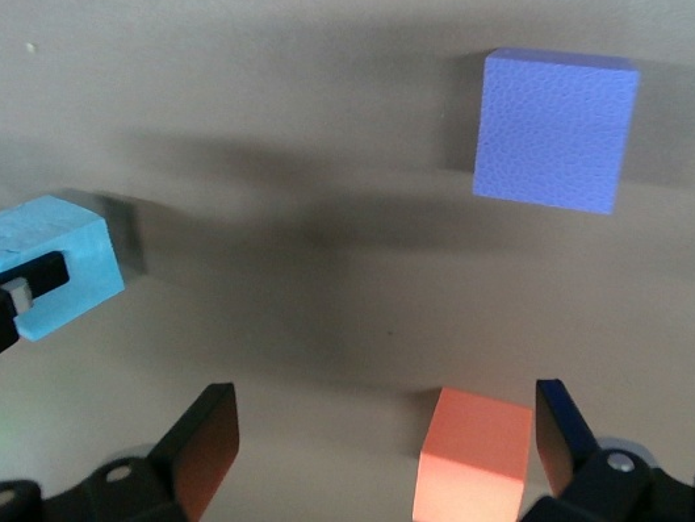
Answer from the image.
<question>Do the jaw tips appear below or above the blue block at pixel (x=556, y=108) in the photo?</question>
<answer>In the photo, the jaw tips are below the blue block at pixel (x=556, y=108).</answer>
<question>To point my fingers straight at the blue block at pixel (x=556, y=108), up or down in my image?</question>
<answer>To face the blue block at pixel (x=556, y=108) head-on, the arm should shift in its camera frame up.</answer>
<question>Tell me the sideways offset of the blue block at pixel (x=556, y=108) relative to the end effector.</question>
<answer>To line the gripper up with the blue block at pixel (x=556, y=108), it needs to move 65 mm to the right.</answer>
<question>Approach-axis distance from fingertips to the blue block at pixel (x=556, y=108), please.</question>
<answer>Looking down the gripper's axis, the fingertips are behind the blue block at pixel (x=556, y=108) by 50 mm.</answer>
